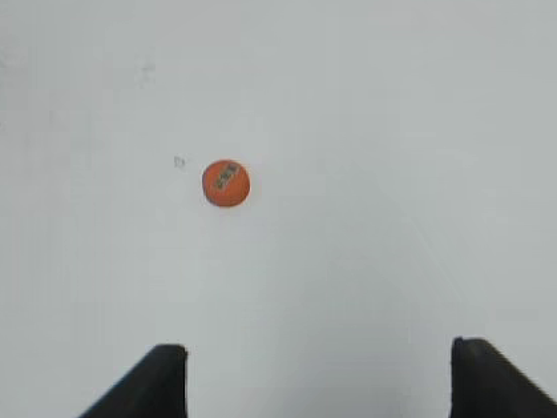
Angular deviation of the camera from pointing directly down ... 32°
